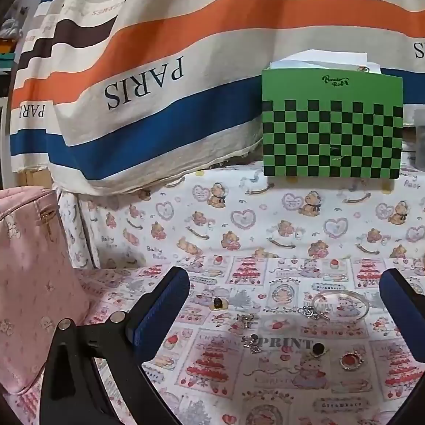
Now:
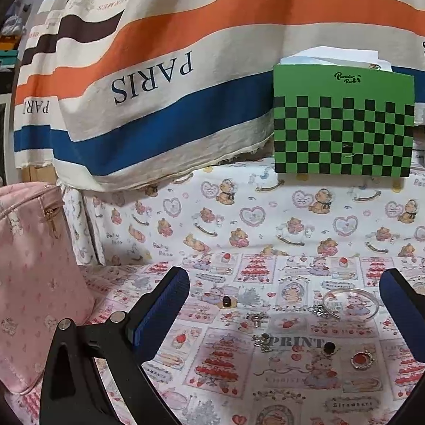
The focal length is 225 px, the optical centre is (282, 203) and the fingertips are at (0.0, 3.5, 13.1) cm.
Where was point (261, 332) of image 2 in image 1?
[251, 333]
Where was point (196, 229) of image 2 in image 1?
[189, 232]
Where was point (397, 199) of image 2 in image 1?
[387, 201]
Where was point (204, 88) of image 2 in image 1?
[195, 93]
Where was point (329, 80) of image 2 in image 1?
[317, 83]
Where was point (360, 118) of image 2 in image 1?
[348, 121]
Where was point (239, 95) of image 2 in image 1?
[229, 100]
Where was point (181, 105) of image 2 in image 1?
[172, 110]
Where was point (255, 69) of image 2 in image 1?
[245, 73]
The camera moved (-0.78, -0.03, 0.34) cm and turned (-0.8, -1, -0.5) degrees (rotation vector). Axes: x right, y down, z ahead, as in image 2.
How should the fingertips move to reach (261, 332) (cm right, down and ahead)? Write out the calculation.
Match in image 1: (251, 333)
Lens distortion: too large to triangulate
Depth by eye: about 19.8 cm
Right of the camera: about -2.1 cm
Down from the camera: about 12.9 cm
From the fingertips = (right, down, depth) - fingertips = (-2.1, 12.9, 19.8) - (0.0, 3.5, 13.1) = (-2.1, 9.4, 6.7) cm
Would closing now pinch that exact spot? no
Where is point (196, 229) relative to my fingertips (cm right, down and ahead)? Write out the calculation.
Match in image 1: (189, 232)
Lens distortion: small
Without the rotation = (189, 232) rotated by (0.8, 1, 0.5) degrees = (193, 228)
Parallax in x = 193 - 196 = -3 px, too small to triangulate
Depth by eye: about 33.5 cm
Right of the camera: about -13.6 cm
Down from the camera: about 4.0 cm
From the fingertips = (right, down, depth) - fingertips = (-13.6, 4.0, 33.5) - (0.0, 3.5, 13.1) = (-13.6, 0.5, 20.4) cm
Would closing now pinch that exact spot? no
